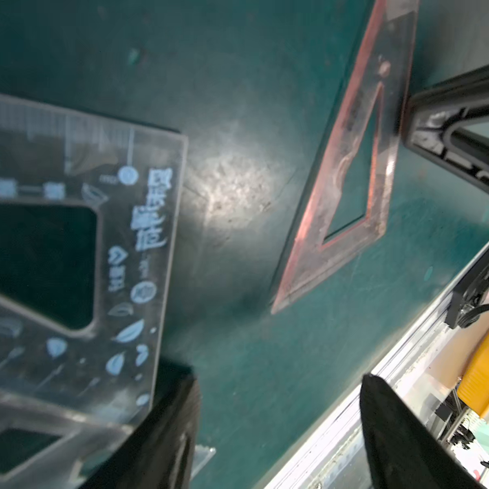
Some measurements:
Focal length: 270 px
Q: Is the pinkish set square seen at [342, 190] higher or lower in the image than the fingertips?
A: higher
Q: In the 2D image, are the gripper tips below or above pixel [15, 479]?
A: above
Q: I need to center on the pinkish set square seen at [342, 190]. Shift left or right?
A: right
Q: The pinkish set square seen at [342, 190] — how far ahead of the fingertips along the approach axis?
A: 3.7 cm
